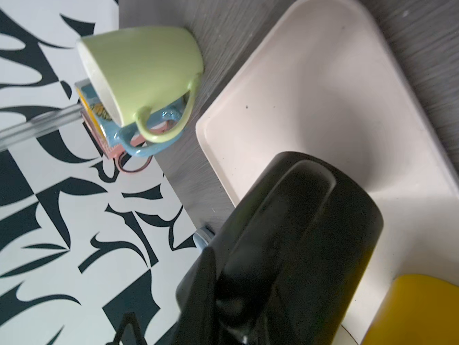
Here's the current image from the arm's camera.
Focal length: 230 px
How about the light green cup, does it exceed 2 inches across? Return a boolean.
True

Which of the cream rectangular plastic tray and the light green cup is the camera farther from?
The light green cup.

